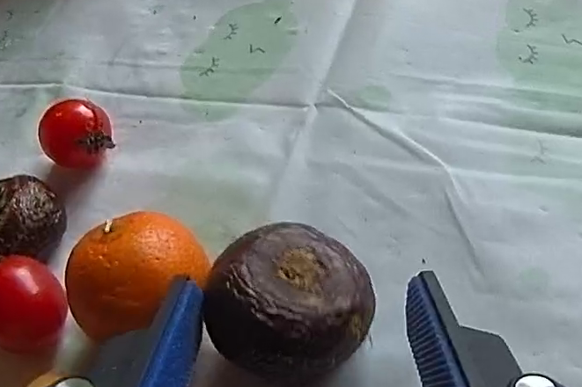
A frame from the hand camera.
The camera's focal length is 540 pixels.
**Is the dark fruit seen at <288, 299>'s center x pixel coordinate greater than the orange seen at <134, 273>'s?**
yes

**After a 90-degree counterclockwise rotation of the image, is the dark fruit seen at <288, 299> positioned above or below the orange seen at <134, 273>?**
above

